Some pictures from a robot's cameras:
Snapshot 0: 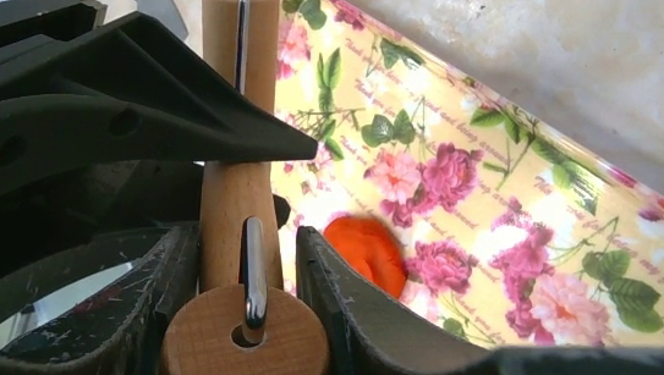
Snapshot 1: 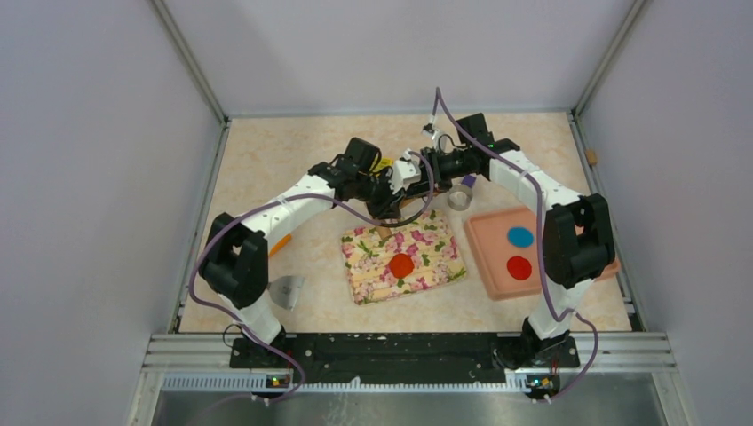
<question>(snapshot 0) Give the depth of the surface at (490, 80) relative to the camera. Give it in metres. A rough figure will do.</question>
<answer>about 0.27 m</answer>
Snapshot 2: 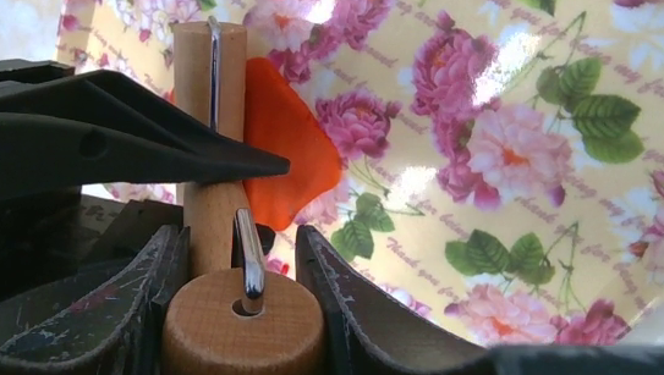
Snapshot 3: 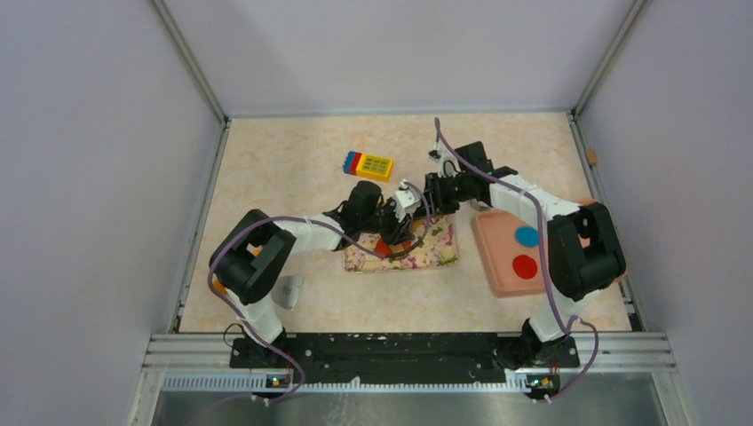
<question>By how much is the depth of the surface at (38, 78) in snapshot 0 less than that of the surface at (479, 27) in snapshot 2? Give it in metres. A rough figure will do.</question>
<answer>0.07 m</answer>
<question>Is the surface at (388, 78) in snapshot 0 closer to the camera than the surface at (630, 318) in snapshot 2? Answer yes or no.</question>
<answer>no</answer>
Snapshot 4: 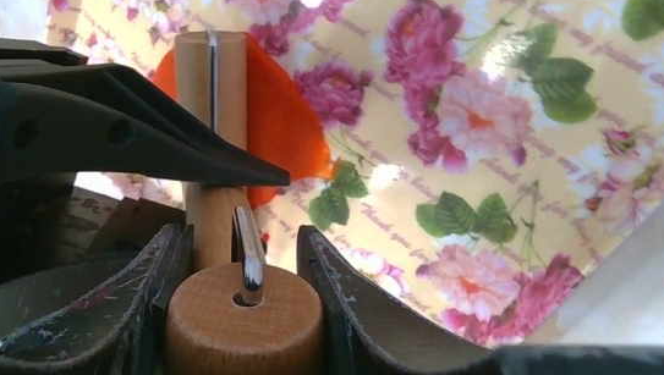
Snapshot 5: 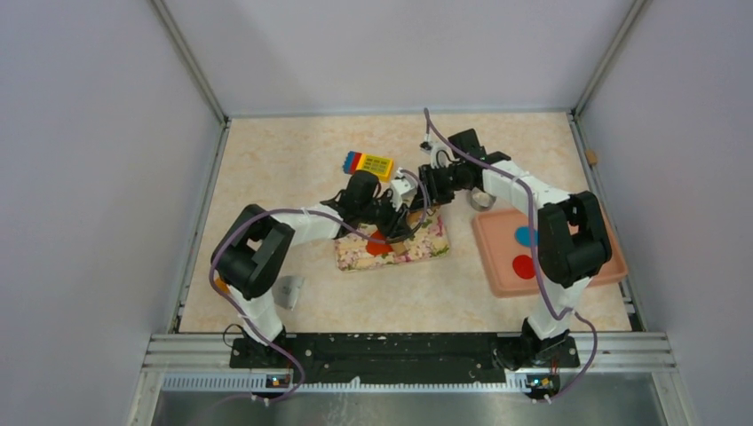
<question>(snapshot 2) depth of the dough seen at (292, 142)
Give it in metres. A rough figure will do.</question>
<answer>about 0.23 m</answer>
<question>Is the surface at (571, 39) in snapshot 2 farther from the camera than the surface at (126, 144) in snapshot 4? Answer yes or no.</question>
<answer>yes</answer>
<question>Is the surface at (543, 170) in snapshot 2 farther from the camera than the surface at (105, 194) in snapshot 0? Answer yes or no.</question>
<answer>yes</answer>
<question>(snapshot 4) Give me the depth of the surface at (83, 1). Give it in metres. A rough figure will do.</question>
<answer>about 0.29 m</answer>
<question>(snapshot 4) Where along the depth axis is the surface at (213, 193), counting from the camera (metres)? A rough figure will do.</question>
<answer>about 0.18 m</answer>
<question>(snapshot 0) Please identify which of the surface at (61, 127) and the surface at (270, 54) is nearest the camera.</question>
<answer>the surface at (61, 127)</answer>
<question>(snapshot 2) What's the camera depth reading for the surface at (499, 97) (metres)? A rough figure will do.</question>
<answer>about 0.19 m</answer>
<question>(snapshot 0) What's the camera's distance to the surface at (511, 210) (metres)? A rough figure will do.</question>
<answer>about 0.27 m</answer>
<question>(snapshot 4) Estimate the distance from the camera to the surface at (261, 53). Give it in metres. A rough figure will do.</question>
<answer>about 0.23 m</answer>
